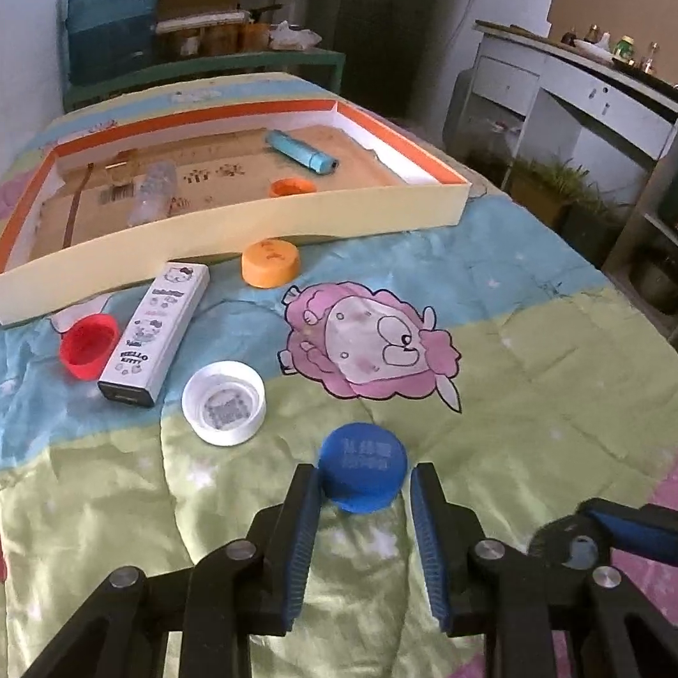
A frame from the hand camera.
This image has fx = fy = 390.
If you covered the half of the photo that doesn't show the red plastic cap near (87, 346), which half would stay visible, left or right?

left

If you cut the photo in half but wanted to keep the red plastic cap near (87, 346), which half would you throw away, left or right?

right

Tearing strips off a print of this image starting at its top, which of the blue cap near (364, 462) or the orange cap near (271, 263) is torn away first?

the orange cap

Stretching a string straight from the camera to each, which of the orange cap near (271, 263) or the blue cap near (364, 462) needs less string?

the blue cap

